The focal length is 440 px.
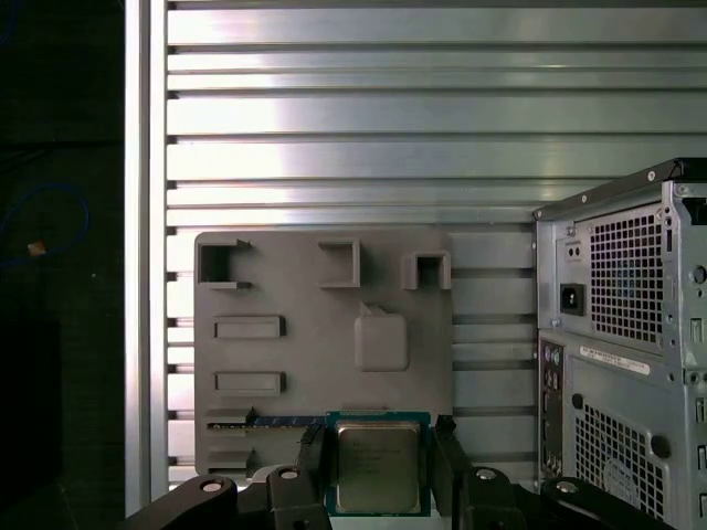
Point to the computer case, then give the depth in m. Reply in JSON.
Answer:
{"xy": [619, 331], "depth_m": 0.279}

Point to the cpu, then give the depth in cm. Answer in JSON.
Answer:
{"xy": [377, 466], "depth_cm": 15.0}

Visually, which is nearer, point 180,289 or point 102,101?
point 180,289

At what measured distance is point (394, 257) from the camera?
1.226 ft

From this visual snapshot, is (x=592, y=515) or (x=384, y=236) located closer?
(x=592, y=515)

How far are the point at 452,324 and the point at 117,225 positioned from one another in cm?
114.7

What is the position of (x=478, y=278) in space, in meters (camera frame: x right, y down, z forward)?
(0.110, 0.007, 0.379)

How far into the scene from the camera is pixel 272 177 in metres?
0.383

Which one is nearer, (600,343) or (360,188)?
(600,343)

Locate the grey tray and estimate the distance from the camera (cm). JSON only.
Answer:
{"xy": [287, 364], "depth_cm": 37.1}

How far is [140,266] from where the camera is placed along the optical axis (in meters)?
0.380

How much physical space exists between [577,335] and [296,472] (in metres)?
0.282

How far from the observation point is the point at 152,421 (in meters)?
0.379

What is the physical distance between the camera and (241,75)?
1.259 feet

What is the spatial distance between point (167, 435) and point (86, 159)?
1.140m

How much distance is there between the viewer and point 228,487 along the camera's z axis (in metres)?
0.101

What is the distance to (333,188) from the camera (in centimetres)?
38.2

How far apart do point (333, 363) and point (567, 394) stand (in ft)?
0.595

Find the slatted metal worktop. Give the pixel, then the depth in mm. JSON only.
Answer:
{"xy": [331, 110], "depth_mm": 382}

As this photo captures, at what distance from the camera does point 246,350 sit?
37.1cm

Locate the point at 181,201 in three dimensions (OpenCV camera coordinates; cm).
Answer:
(-14.9, -6.1, 38.3)
